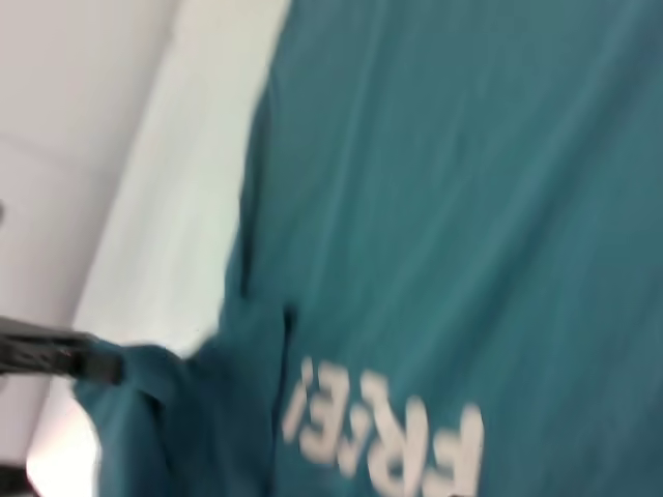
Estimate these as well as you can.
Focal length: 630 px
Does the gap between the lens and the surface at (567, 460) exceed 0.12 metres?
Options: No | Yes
Yes

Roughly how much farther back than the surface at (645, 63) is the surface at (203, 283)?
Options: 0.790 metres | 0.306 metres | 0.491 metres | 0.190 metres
0.306 metres

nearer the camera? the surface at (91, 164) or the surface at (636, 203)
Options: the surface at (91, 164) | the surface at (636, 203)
the surface at (636, 203)

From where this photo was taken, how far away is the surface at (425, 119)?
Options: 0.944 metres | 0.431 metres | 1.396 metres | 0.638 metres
0.431 metres

